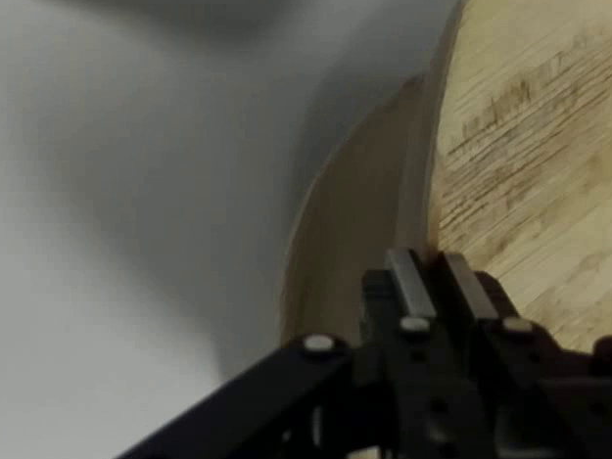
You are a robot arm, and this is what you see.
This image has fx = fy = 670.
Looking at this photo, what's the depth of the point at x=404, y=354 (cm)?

Looks like 11.4 cm.

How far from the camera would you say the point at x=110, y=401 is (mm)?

About 272 mm from the camera.

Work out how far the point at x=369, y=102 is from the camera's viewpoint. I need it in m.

About 0.312 m.

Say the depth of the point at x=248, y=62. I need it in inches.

Maybe 11.4 in.

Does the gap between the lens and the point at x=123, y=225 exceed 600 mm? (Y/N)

N

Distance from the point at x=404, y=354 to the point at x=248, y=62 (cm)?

Approximately 20.3 cm.

